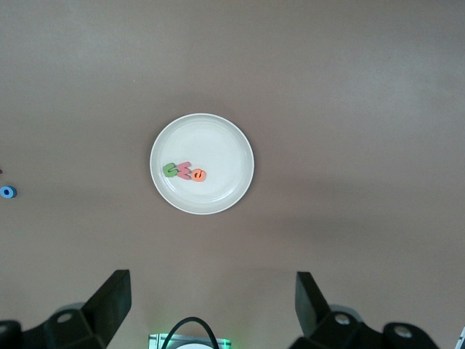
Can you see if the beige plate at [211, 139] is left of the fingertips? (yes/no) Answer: yes
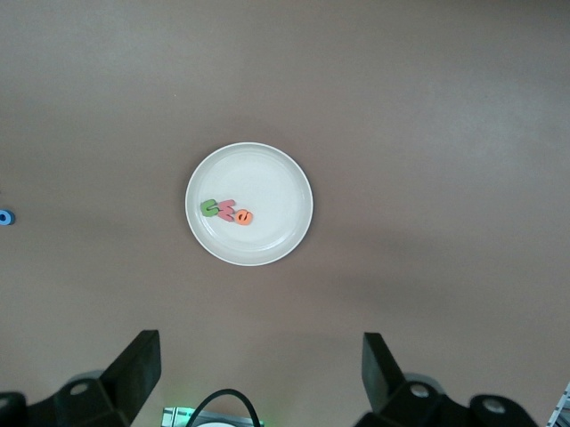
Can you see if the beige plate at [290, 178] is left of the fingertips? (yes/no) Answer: no
